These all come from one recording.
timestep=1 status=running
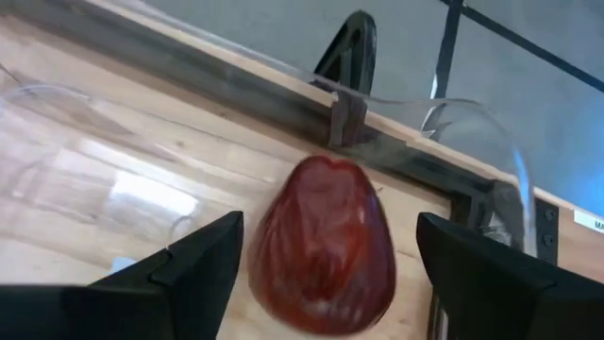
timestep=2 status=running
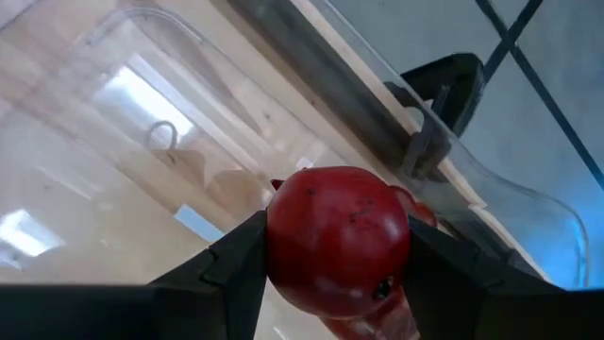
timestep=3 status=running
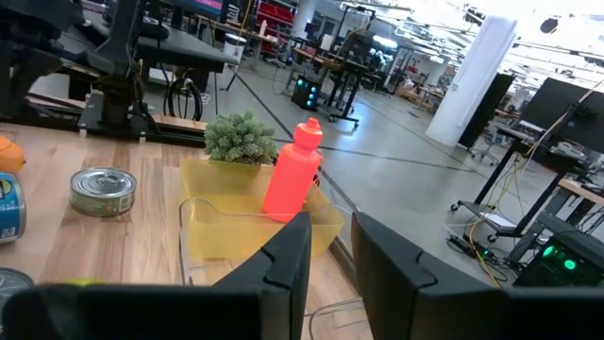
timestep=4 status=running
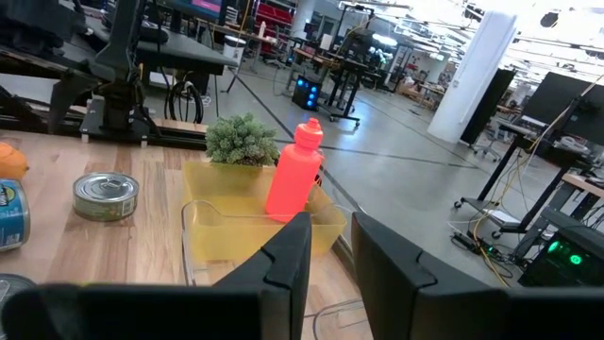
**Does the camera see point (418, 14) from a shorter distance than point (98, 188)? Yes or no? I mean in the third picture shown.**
no

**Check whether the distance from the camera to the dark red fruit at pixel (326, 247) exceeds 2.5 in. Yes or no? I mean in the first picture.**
yes

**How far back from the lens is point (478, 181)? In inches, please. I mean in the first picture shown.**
Estimated at 8.7 in.

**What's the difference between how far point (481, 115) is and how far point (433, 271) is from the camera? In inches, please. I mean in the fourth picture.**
223.8 in, approximately.

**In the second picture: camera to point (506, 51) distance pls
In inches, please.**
I'd say 60.7 in.

